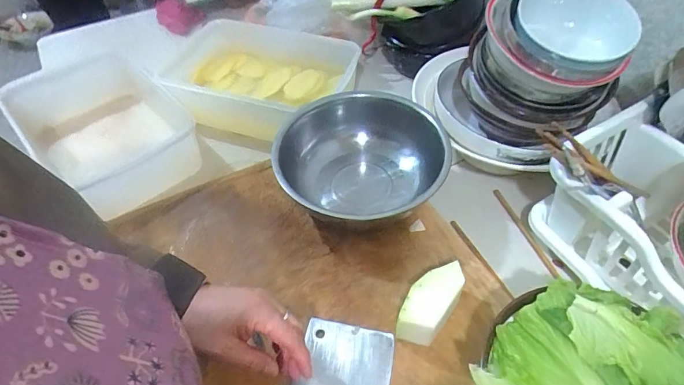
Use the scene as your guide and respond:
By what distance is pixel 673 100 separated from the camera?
1.593ft

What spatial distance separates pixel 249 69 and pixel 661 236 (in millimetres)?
776

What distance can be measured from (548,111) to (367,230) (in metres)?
0.296

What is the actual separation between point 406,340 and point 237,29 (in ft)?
2.447

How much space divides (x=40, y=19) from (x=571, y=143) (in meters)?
2.709

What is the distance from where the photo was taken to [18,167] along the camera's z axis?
0.248 metres

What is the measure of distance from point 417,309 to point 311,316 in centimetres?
13.0

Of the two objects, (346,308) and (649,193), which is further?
(649,193)

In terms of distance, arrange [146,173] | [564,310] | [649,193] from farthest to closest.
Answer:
[146,173]
[649,193]
[564,310]

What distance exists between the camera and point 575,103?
570 millimetres

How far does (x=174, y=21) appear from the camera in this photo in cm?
100.5

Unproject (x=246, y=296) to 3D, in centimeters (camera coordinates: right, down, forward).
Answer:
(-8.5, 9.2, 38.0)

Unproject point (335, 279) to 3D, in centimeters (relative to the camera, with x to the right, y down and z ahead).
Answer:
(-0.8, 10.8, 53.4)

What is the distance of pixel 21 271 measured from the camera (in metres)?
0.183

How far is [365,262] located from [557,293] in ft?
0.737

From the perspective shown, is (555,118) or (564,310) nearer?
(564,310)

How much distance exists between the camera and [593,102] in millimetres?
568

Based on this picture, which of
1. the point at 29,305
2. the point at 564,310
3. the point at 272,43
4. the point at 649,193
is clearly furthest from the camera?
the point at 272,43

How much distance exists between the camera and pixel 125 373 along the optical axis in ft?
0.650

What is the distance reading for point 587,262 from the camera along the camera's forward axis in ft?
1.752

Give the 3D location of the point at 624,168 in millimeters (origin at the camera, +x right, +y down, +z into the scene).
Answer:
(391, -33, 594)

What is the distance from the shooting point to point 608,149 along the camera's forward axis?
55.3 centimetres

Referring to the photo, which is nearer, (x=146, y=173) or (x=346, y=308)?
(x=346, y=308)
